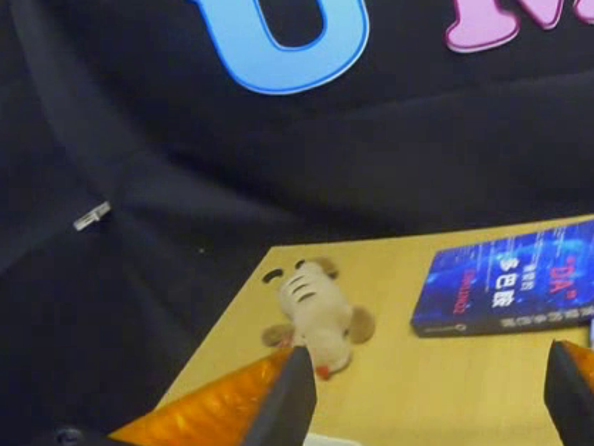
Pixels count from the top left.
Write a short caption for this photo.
Tabletop items before a dark cloth
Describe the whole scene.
A pale plush toy with dark stripes lies on a light yellowish tabletop, with a blue book to its right. Behind them hangs a dark cloth with parts of large blue and pink letters at the top. Orange and black gripper fingers reach in from the bottom edge and the right side.
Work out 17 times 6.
102
what is distance of the spot at pixel (479, 349) to the camera
[centimetres]
55.3 cm
is the blue book near (512, 278) more distant from the lens than the spot at pixel (258, 96)
(yes/no)
No
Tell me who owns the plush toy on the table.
The photo can't show that.
